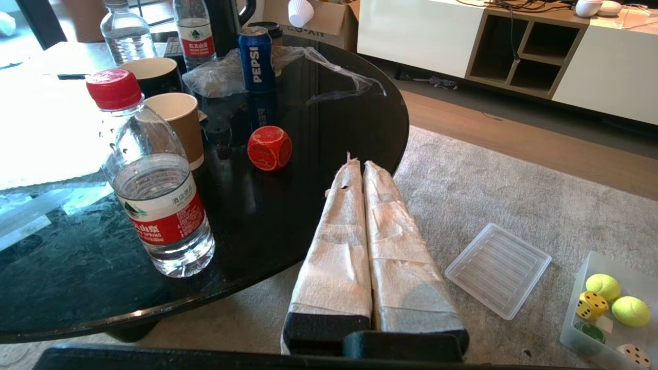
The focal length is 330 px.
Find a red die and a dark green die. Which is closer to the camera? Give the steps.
Red die: at (268, 147), depth ≈ 45.7 cm
Dark green die: at (591, 331), depth ≈ 74.3 cm
Comparison: 45.7 < 74.3
Answer: red die
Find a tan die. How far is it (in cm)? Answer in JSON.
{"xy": [633, 354], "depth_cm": 71.5}
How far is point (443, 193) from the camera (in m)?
1.120
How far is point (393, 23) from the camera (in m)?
1.628
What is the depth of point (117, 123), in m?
0.246
